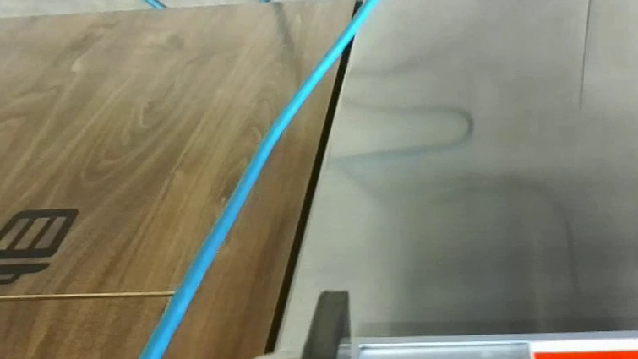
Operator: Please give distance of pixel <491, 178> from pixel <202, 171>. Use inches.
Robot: ~8.8 inches
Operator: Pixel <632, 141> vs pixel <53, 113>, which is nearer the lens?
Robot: pixel <632, 141>
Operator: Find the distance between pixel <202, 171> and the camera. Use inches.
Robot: ~19.7 inches
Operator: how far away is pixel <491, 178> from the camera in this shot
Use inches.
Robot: ~16.2 inches
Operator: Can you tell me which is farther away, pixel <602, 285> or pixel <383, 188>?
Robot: pixel <383, 188>
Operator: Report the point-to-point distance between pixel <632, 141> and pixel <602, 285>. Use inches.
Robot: ~6.2 inches
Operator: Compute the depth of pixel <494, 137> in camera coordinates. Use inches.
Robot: ~18.0 inches
